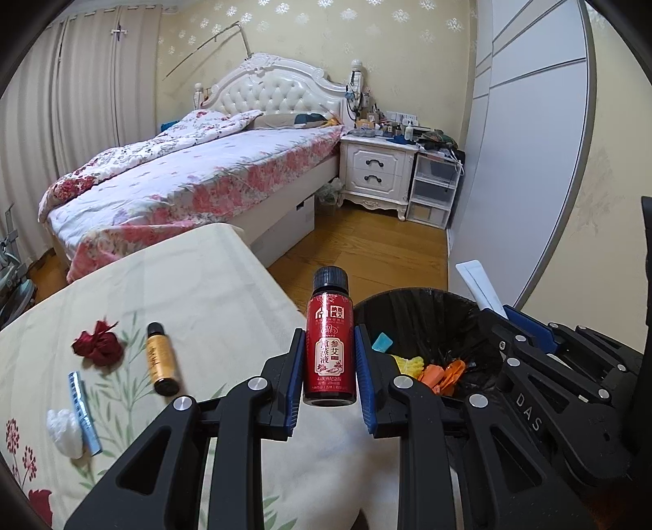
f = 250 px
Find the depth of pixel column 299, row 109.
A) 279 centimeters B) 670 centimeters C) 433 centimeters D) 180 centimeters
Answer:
D
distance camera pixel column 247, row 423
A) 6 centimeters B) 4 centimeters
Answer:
A
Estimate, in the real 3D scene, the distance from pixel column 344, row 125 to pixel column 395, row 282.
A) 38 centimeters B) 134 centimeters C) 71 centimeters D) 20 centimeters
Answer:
B
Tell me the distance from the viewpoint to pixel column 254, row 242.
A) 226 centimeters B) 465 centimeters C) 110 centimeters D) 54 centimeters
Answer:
C
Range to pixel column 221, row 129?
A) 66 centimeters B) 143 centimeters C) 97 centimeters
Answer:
B
